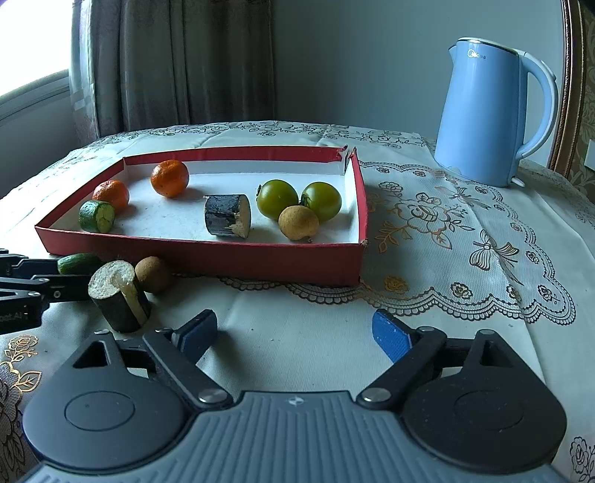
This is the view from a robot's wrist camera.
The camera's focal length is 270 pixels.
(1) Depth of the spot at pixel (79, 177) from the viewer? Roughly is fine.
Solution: 38 centimeters
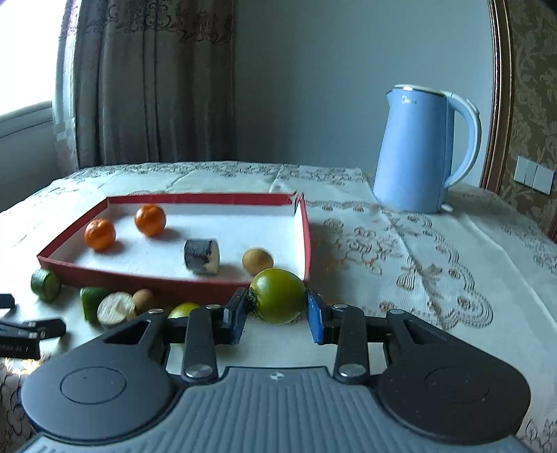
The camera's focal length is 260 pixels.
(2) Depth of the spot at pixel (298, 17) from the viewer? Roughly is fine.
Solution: 94 centimeters
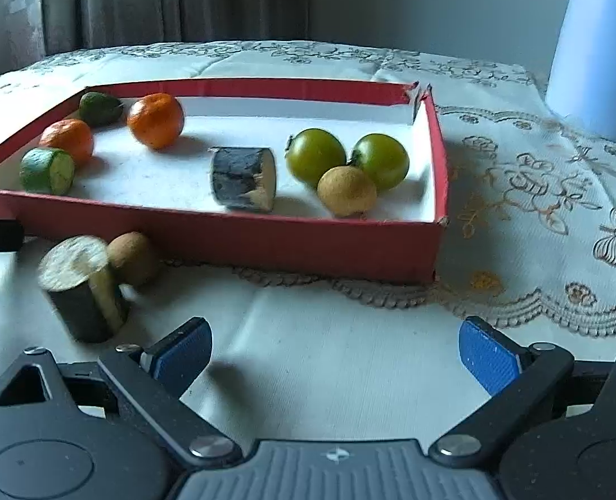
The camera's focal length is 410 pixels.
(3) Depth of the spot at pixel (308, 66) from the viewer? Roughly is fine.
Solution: 48 centimeters
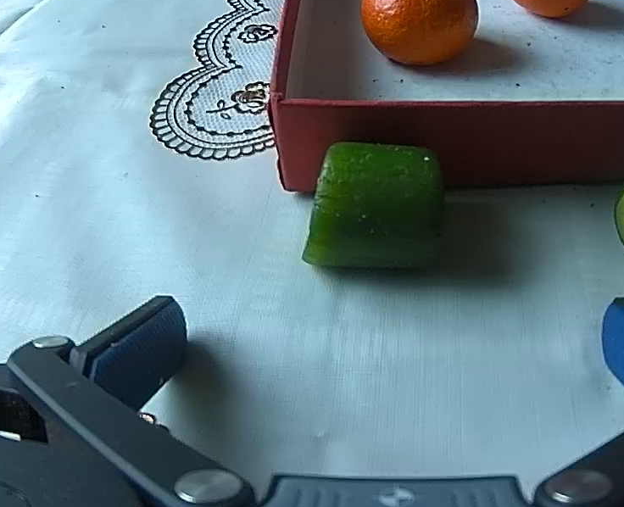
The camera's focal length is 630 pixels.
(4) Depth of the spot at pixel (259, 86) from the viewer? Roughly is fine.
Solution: 24 centimeters
